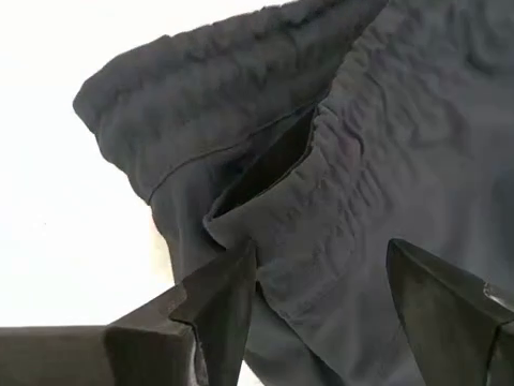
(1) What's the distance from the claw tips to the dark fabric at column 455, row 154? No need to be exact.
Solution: The fingertips are 11 centimetres from the dark fabric at column 455, row 154.
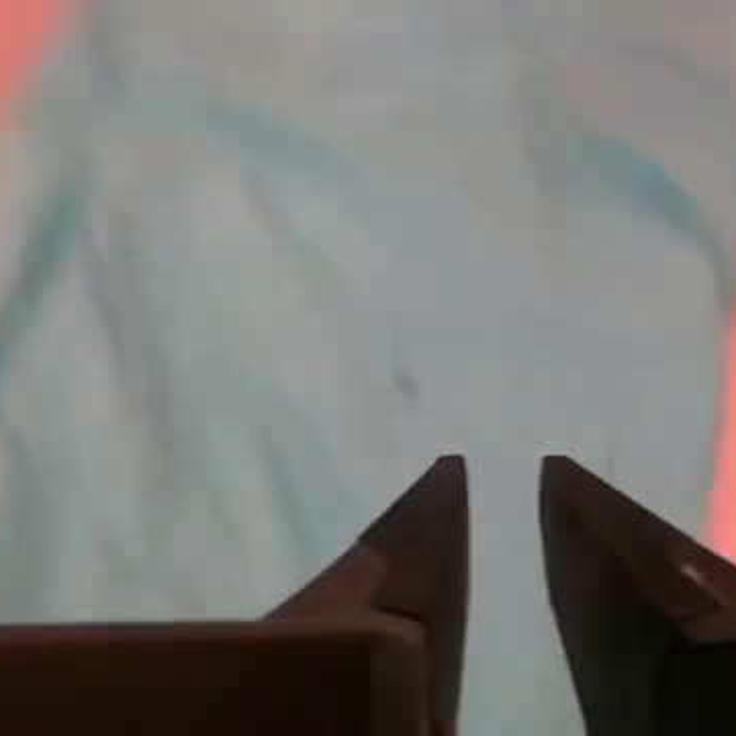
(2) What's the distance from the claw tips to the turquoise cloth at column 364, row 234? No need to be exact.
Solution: The fingertips are 18 centimetres from the turquoise cloth at column 364, row 234.
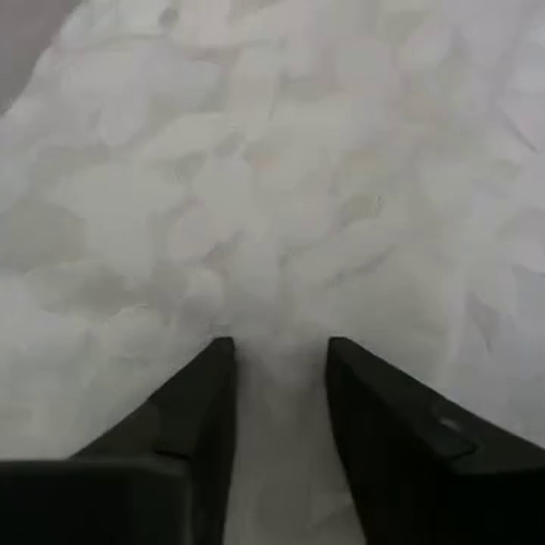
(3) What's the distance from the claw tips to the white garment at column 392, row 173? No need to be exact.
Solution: The fingertips are 6 centimetres from the white garment at column 392, row 173.
